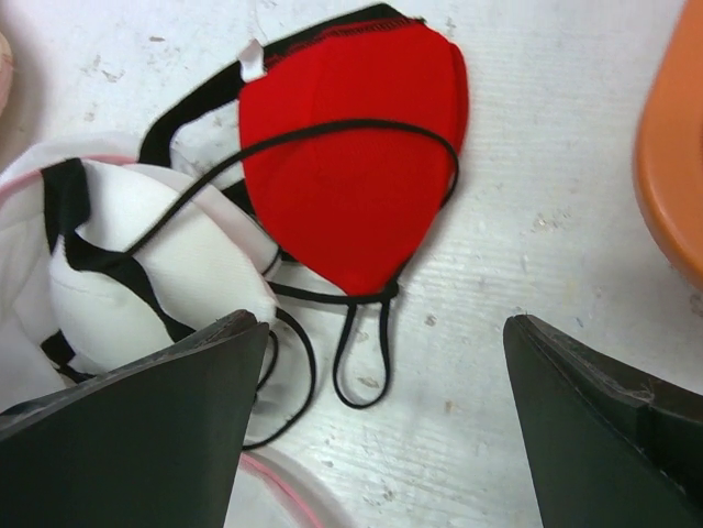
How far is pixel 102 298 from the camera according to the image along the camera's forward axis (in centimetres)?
22.4

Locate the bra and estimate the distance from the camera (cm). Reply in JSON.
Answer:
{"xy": [354, 165], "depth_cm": 23.6}

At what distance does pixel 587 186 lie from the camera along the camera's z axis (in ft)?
0.74

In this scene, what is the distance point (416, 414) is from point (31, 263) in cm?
22.6

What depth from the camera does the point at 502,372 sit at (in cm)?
22.4

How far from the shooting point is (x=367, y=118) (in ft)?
0.77

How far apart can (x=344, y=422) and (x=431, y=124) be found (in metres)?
0.16

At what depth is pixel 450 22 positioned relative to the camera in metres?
0.27

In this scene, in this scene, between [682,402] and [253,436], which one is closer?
[682,402]

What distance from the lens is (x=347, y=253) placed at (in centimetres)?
24.3

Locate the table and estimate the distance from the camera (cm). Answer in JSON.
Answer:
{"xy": [546, 165], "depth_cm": 23.5}

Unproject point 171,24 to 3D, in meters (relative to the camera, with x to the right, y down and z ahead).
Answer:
(-0.124, -0.166, 0.340)

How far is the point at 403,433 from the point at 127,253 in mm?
155

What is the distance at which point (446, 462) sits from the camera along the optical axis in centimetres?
22.5

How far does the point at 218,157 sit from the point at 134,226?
0.290 ft

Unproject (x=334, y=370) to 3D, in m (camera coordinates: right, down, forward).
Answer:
(-0.008, 0.055, 0.249)

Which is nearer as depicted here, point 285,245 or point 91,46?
point 285,245

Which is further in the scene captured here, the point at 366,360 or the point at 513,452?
the point at 366,360

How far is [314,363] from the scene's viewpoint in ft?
0.83
